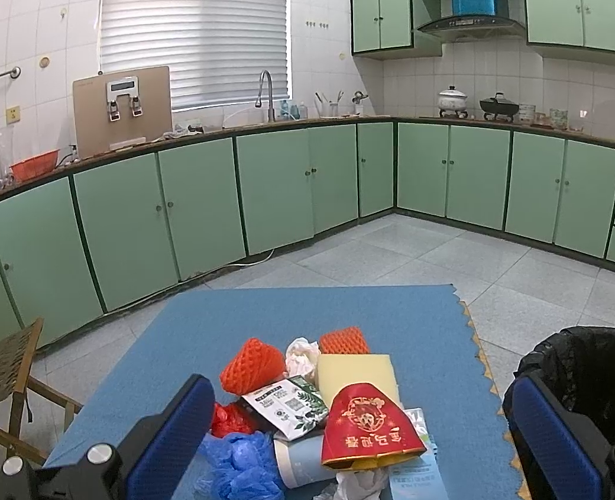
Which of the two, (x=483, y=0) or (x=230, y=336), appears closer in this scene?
(x=230, y=336)

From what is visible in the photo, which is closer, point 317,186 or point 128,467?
point 128,467

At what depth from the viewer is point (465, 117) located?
8.094 ft

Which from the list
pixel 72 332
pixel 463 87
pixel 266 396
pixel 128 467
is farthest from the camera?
pixel 463 87

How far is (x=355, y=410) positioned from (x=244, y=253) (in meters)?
1.808

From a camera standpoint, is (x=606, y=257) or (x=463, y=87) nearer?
(x=606, y=257)

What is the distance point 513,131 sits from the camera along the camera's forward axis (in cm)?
194.7

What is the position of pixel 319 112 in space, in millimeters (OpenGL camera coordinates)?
(65, 1106, -2801)

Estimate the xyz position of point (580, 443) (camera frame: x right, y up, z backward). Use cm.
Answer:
(6.3, -4.5, -5.8)

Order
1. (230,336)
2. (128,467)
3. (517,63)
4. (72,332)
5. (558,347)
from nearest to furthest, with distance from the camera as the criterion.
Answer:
(128,467), (558,347), (230,336), (72,332), (517,63)

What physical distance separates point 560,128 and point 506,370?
65.77 inches

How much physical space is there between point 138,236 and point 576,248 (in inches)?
97.63

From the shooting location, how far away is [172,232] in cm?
175.8

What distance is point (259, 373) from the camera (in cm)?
36.5

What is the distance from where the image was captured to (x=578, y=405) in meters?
0.425

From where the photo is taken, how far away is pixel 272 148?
2006 mm

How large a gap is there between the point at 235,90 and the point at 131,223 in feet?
4.077

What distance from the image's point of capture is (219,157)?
5.975 feet

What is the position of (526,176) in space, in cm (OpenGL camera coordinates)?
(135.3, 49.3, -197.1)

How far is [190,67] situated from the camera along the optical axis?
81.81 inches

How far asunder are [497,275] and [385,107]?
217.3cm

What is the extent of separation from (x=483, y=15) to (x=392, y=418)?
8.576 feet

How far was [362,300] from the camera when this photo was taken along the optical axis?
62.2 centimetres
